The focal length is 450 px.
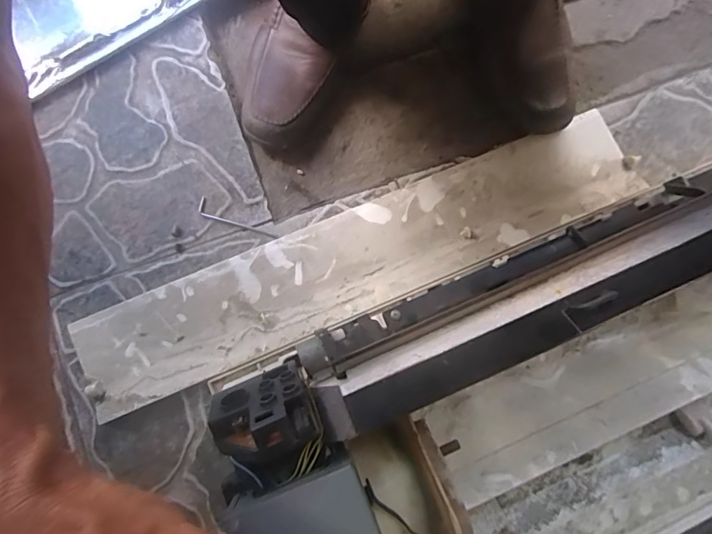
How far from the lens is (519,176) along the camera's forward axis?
0.513m

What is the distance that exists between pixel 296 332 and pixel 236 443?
0.190 metres

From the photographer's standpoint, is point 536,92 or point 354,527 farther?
point 536,92

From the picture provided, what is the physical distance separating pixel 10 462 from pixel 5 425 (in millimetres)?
15

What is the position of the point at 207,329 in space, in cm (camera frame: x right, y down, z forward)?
(-15.5, 6.5, 45.1)

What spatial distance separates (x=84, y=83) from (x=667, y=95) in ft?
2.194

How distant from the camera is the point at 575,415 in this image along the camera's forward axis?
16.77 inches

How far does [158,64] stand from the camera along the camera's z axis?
19.53 inches

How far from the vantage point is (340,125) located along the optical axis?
1.670 feet

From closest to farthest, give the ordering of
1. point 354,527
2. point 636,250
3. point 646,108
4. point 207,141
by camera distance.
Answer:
point 354,527 < point 636,250 < point 207,141 < point 646,108

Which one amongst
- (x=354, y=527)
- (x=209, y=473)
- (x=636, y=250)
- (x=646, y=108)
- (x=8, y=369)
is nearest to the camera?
(x=8, y=369)

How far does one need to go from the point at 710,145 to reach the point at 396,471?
521mm

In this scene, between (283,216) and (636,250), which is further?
(283,216)

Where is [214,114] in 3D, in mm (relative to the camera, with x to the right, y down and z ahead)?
(-161, -173, 494)

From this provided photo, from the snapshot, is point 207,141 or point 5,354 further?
point 207,141

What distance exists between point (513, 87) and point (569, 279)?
293mm

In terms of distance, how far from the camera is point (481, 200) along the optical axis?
0.503 meters

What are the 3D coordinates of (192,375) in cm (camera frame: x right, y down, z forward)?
(-16.6, 10.9, 43.9)

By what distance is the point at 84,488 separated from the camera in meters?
0.169

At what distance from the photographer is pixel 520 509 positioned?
0.450 metres

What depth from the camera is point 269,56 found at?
0.481 m

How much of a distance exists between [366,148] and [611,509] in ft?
1.416

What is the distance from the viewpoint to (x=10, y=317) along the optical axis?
18.5cm
